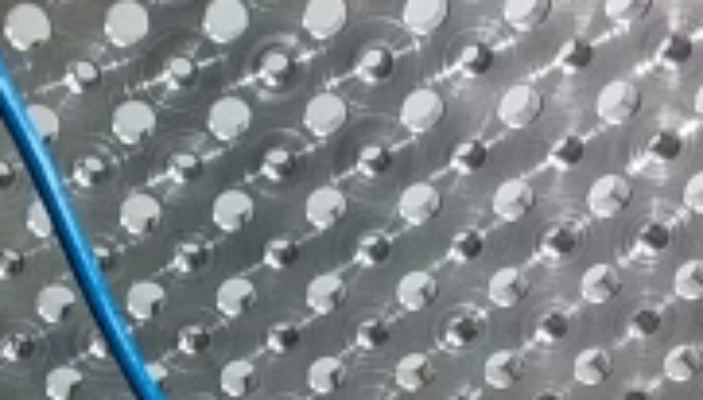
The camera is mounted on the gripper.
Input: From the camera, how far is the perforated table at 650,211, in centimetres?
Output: about 27.9 cm
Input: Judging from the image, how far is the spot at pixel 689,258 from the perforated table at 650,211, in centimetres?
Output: about 1.6 cm
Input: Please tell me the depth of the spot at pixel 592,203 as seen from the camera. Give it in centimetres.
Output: about 27.7 cm
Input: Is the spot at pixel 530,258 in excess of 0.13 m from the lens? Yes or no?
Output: yes
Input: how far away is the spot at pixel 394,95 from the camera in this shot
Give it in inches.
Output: about 10.3 in
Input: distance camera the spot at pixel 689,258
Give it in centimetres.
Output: about 28.4 cm
